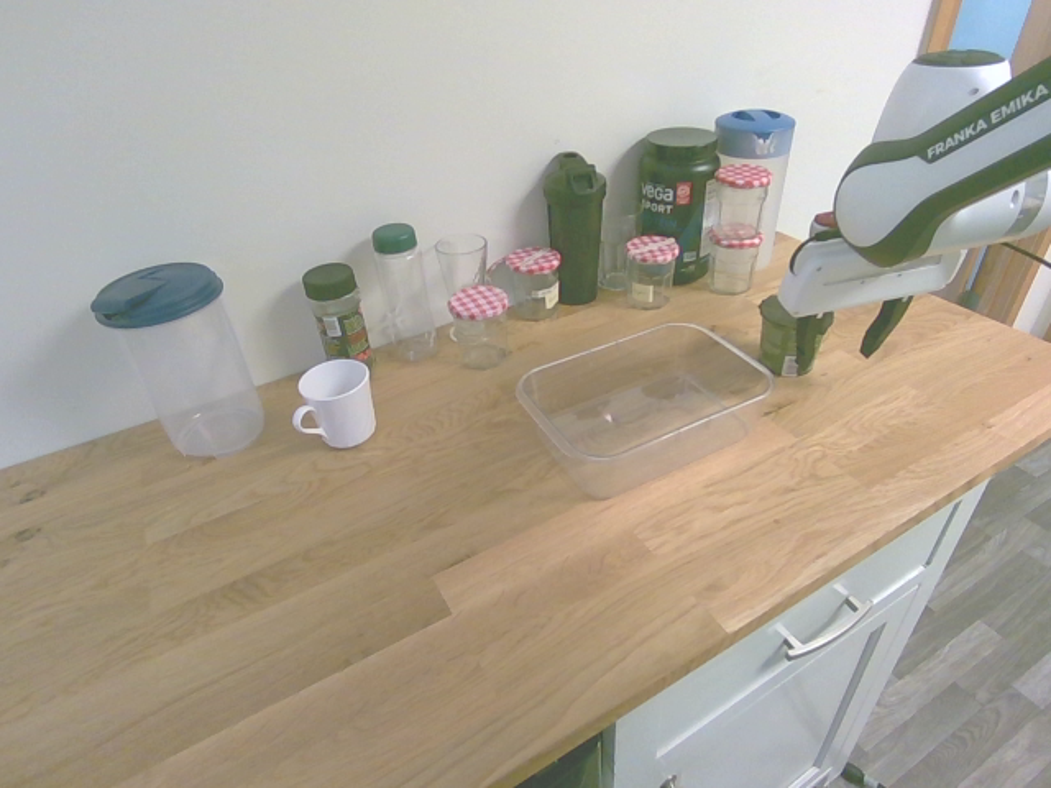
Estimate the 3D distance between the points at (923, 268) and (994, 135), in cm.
30.5
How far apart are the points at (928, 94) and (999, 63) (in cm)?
5.2
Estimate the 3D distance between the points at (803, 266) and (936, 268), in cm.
16.1
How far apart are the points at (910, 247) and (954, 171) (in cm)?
6.7
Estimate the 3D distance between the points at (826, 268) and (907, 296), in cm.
14.0
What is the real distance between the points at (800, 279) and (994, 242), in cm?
17.2
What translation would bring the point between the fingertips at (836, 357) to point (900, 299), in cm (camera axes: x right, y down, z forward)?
4.2, -6.1, -6.3
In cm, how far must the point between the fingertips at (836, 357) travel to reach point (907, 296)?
10.4
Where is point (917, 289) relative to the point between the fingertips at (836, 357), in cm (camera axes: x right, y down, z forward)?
5.0, -7.0, -8.0
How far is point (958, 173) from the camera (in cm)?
43.9
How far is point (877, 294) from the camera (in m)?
0.699
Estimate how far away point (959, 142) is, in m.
0.432
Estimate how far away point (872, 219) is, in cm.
50.3
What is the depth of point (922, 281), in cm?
70.0
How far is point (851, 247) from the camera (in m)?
0.535
